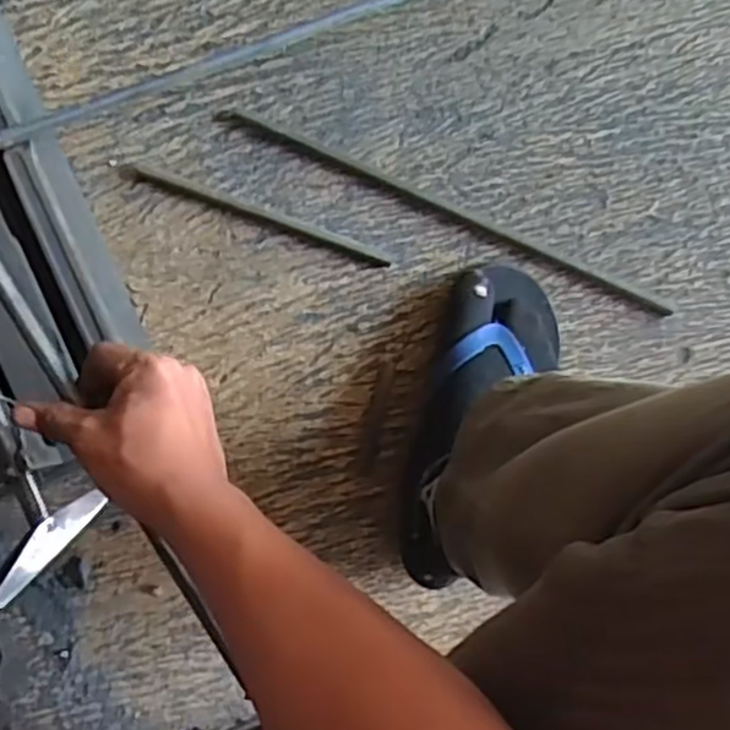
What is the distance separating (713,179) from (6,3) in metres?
0.617

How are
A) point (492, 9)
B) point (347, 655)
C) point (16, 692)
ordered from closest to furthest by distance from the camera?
point (347, 655) → point (16, 692) → point (492, 9)

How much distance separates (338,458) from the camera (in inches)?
25.21

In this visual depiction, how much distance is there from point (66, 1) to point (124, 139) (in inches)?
4.98

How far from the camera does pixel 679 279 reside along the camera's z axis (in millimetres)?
664

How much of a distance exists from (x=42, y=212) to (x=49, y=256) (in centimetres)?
3.3

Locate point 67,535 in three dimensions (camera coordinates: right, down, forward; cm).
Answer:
(-20.1, 11.5, 52.2)

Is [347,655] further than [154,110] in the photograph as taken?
No

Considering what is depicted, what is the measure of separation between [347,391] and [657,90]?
37.7cm

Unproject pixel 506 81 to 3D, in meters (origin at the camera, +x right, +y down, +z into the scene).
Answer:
(0.122, -0.244, 0.664)

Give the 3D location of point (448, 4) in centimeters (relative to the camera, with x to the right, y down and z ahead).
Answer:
(7.2, -31.1, 66.6)

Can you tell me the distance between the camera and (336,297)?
644mm

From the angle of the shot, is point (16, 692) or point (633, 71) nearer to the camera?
point (16, 692)

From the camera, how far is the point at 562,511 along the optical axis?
318 mm

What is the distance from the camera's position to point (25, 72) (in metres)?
0.622

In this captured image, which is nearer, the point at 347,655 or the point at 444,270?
the point at 347,655

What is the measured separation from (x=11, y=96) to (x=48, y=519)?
1.028 feet

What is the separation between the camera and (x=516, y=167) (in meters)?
0.661

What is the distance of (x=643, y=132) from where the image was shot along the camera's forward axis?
670mm

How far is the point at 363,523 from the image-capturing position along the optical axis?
2.092ft

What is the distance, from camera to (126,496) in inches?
15.46

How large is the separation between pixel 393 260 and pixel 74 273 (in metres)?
0.252

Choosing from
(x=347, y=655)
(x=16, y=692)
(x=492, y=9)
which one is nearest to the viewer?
(x=347, y=655)
